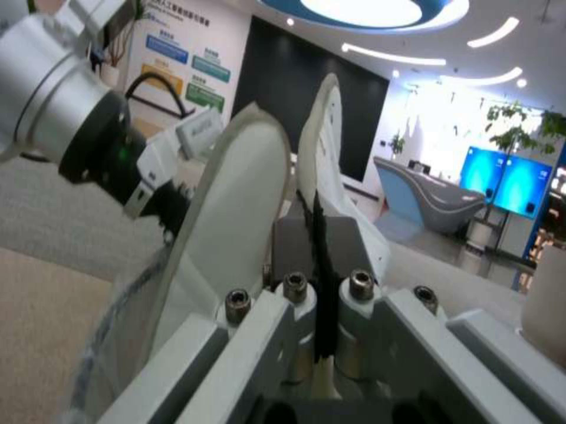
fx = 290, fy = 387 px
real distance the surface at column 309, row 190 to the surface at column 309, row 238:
0.023 m
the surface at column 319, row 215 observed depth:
0.126 m
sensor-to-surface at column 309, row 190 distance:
0.136 m
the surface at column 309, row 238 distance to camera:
0.120 m
